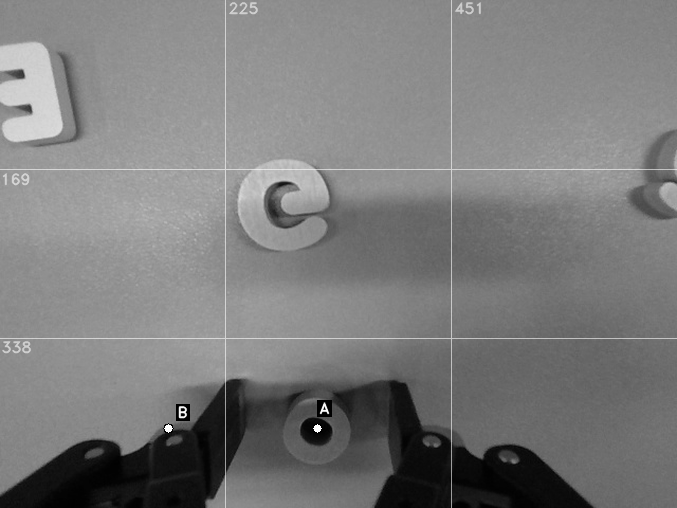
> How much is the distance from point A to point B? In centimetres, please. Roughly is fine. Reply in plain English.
I get 6 cm.
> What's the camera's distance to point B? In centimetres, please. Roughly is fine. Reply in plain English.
Close to 15 cm.
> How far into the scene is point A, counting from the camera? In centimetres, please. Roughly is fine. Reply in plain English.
15 cm from the camera.
